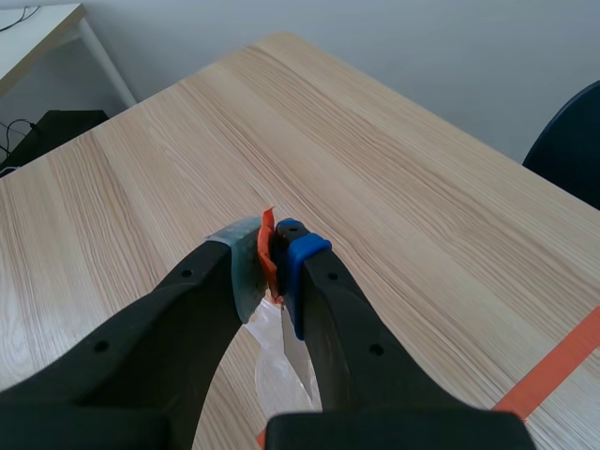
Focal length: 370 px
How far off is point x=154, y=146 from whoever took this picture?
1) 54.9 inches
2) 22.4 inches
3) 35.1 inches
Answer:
2)
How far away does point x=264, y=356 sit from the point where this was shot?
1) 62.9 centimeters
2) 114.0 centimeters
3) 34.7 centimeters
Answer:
3)
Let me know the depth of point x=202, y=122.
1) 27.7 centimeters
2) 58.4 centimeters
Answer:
2)
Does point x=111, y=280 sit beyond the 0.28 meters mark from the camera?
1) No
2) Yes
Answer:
2)
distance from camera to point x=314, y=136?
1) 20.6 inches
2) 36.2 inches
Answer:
1)
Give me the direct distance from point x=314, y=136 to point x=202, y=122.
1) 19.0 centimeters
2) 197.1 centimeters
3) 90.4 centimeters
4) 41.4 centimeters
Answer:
1)
